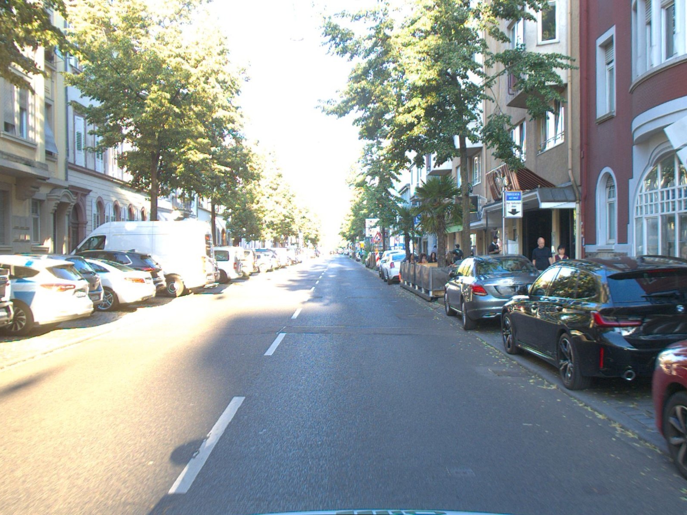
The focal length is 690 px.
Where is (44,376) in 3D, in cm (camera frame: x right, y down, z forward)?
(-400, 152, 937)

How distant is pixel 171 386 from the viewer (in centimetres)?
844

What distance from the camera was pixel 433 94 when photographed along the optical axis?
17963 mm

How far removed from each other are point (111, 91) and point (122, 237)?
6070 mm

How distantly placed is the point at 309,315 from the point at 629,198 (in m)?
8.85

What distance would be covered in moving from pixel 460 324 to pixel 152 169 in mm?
16527

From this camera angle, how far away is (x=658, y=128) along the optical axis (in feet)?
49.8

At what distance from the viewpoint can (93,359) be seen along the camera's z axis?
10748 millimetres

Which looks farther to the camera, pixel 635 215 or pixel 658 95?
pixel 635 215

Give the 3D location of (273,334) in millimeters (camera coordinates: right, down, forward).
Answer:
(-1356, 1418, 13521)

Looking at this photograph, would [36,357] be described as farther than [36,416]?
Yes

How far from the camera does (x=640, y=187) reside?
17408 mm

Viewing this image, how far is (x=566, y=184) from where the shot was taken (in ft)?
75.3

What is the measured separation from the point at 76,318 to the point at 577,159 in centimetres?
1560

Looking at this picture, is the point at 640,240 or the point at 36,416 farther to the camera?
the point at 640,240

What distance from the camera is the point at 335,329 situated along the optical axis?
14.3 meters

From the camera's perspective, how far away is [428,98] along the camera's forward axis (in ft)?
59.1

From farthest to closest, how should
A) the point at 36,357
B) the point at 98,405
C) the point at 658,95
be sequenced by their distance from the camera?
the point at 658,95
the point at 36,357
the point at 98,405

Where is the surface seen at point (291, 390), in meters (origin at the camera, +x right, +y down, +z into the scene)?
(-0.60, 1.45, 7.97)

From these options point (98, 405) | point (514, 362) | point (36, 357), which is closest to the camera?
point (98, 405)

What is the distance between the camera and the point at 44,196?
28.7 meters

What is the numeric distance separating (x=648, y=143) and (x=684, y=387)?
43.8 ft

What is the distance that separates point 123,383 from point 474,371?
4.59 metres
